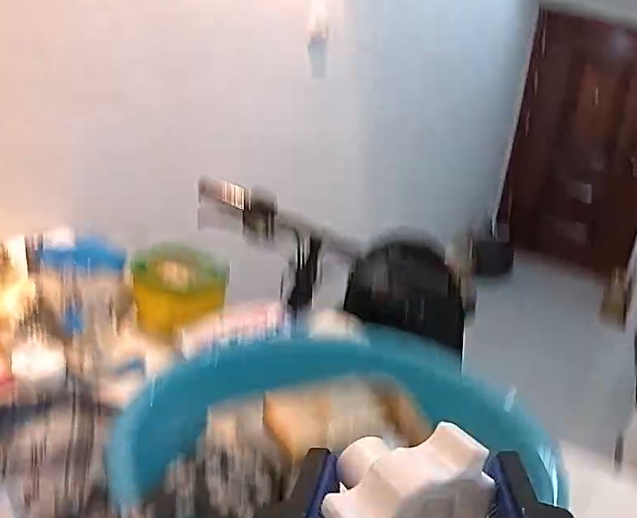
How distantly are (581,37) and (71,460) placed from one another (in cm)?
423.1

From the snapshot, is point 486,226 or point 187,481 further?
point 486,226

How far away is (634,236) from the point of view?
3.408 meters

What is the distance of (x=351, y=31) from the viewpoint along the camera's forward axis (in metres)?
1.557

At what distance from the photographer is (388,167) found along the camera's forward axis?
2.089m

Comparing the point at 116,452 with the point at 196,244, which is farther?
the point at 196,244

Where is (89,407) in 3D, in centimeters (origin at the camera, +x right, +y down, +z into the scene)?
(-25.2, 14.7, 48.3)

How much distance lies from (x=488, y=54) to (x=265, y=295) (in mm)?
2185

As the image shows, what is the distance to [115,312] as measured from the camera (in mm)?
644

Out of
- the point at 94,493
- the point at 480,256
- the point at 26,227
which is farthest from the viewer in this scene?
the point at 480,256

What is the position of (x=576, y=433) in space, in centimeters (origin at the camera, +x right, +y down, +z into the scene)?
(102.6, 68.4, 172.5)

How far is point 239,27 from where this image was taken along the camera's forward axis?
115.9cm

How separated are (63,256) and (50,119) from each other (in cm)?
46.2

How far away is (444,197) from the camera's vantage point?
2.807m

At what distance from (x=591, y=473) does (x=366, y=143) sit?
5.165ft

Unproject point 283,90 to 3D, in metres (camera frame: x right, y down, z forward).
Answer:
(-0.112, -0.481, 1.378)

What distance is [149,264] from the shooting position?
71.0cm

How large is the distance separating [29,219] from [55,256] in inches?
16.45

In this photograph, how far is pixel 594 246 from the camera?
3613 mm

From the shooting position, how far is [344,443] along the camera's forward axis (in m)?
0.362

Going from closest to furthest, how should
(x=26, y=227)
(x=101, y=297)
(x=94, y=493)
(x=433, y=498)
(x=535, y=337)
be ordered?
(x=433, y=498) → (x=94, y=493) → (x=101, y=297) → (x=26, y=227) → (x=535, y=337)

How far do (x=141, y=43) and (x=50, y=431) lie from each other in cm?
80.6
